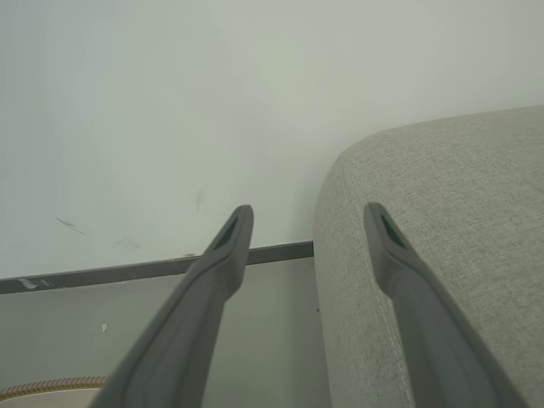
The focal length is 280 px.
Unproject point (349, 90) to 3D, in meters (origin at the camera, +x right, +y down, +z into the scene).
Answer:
(0.106, -0.154, 0.372)

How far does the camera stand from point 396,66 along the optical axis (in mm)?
349

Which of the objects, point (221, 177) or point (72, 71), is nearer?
point (72, 71)

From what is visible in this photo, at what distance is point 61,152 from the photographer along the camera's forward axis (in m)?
0.442

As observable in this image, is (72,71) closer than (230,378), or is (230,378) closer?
(72,71)

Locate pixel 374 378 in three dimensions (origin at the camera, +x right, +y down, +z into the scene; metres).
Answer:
(0.056, 0.095, 0.149)

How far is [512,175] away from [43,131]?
55.6 centimetres

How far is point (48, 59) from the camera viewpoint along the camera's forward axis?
356 mm

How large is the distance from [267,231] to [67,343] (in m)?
0.432

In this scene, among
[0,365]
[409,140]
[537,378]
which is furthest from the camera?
[0,365]

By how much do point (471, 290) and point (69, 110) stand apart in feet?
1.617

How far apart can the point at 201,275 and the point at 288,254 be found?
0.522 metres

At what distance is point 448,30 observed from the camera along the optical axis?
0.319 meters

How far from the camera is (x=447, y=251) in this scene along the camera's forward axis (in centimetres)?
15.4

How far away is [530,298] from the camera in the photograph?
0.390ft

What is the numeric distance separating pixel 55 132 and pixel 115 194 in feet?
0.403

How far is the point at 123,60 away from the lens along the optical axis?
1.166 ft

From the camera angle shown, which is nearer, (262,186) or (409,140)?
(409,140)

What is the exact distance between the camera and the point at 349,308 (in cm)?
19.0

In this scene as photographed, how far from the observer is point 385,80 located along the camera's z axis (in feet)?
1.185

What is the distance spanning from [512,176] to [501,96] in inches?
11.33

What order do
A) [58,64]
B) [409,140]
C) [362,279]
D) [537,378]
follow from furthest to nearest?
[58,64] > [409,140] > [362,279] > [537,378]

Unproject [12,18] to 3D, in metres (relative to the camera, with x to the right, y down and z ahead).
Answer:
(-0.301, -0.214, 0.326)
